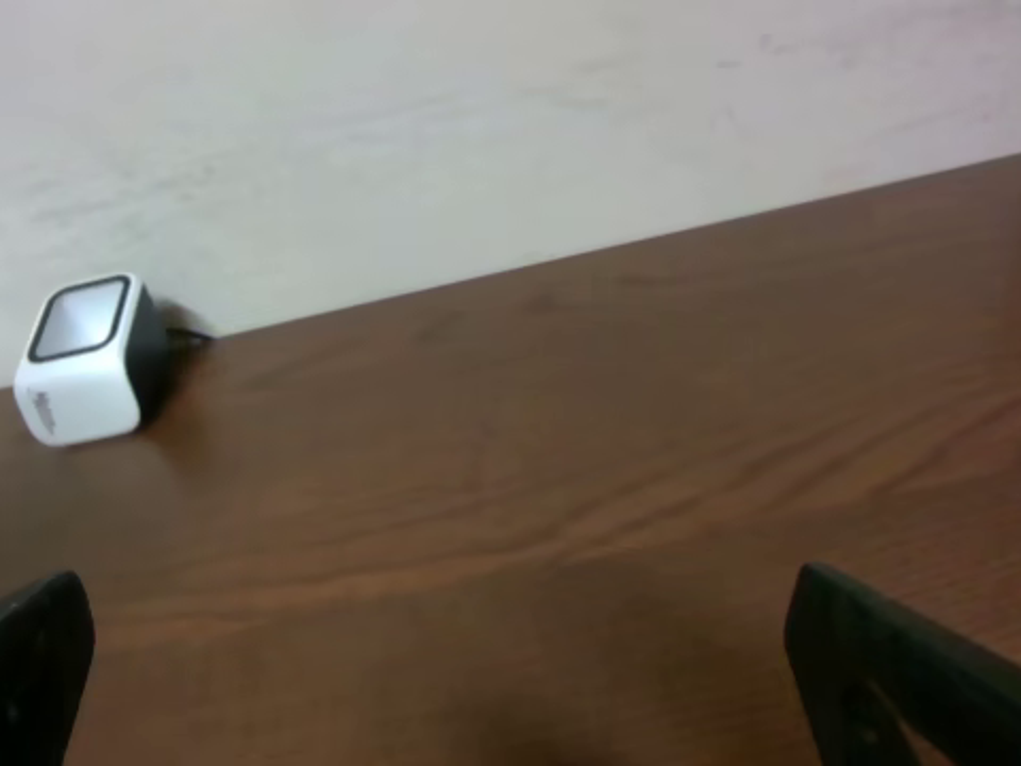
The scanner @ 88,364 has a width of 11.5 centimetres.
